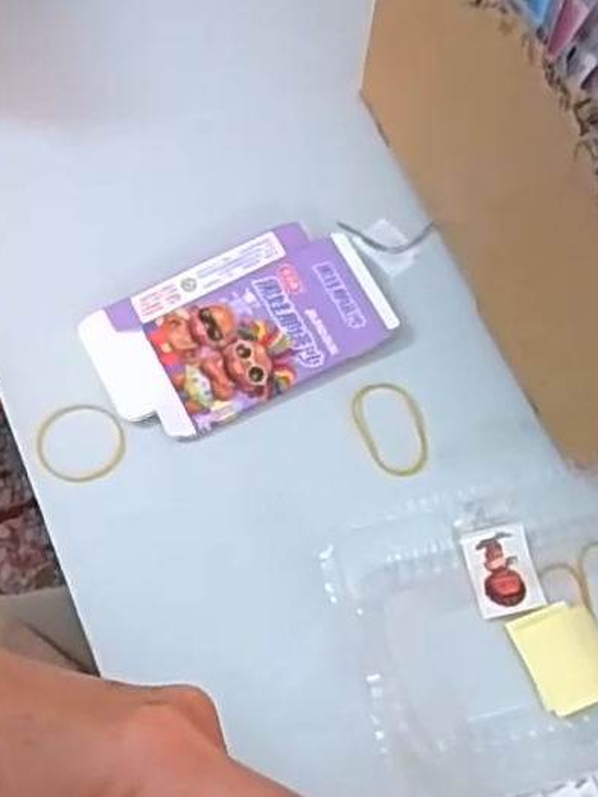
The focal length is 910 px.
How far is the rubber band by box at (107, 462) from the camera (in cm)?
46.1
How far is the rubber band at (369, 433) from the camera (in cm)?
45.6
